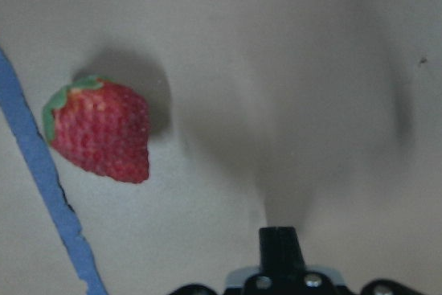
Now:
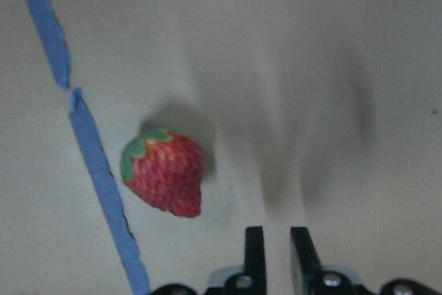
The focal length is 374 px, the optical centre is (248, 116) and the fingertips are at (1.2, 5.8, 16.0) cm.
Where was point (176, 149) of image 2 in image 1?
[107, 97]
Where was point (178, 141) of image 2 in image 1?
[111, 88]
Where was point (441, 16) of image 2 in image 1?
out of view
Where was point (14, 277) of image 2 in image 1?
out of view
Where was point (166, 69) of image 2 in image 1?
[101, 6]
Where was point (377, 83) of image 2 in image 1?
[357, 25]
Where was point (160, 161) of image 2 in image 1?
[86, 112]
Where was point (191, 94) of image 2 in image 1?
[135, 38]
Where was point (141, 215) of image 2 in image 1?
[79, 184]
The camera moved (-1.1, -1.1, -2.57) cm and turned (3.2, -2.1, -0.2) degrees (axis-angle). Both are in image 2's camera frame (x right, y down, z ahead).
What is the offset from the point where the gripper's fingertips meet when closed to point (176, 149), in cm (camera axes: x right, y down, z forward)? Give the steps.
Match in image 1: (107, 97)
Lens distortion: small
Corrected for the turn = (107, 97) rotated by (-3.2, 2.1, 0.2) degrees = (123, 118)
Shift in x = 123 - 176 = -53 px
Pixels from centre = 123 - 248 = -125 px
Depth = (focal length · move right - pixels from centre · move ahead) / shift = (374 · (-1.1) - (-125) · (-2.57)) / (-53) = (-411.4 - 321.25) / (-53) = -732.65 / (-53) = 13.8 cm
Right of the camera = (x - centre x) · depth / focal length = (176 - 248) · 13.8 / 374 = -2.7 cm
Down from the camera = (y - centre y) · depth / focal length = (149 - 116) · 13.8 / 374 = 1.2 cm
From the fingertips = (right, down, depth) - fingertips = (-2.7, 1.2, 13.8) - (1.2, 5.8, 16.0) = (-3.9, -4.6, -2.2) cm
Would closing now pinch that exact spot? no
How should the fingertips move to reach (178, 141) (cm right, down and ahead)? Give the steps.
Match in image 1: (111, 88)
Lens distortion: small
Corrected for the turn = (111, 88) rotated by (-3.2, 2.1, 0.2) degrees = (127, 109)
Shift in x = 127 - 178 = -51 px
Pixels from centre = 127 - 248 = -121 px
Depth = (focal length · move right - pixels from centre · move ahead) / shift = (374 · (-1.1) - (-121) · (-2.57)) / (-51) = (-411.4 - 310.97) / (-51) = -722.37 / (-51) = 14.2 cm
Right of the camera = (x - centre x) · depth / focal length = (178 - 248) · 14.2 / 374 = -2.7 cm
Down from the camera = (y - centre y) · depth / focal length = (141 - 116) · 14.2 / 374 = 0.9 cm
From the fingertips = (right, down, depth) - fingertips = (-2.7, 0.9, 14.2) - (1.2, 5.8, 16.0) = (-3.9, -4.9, -1.8) cm
Would closing now pinch that exact spot? no
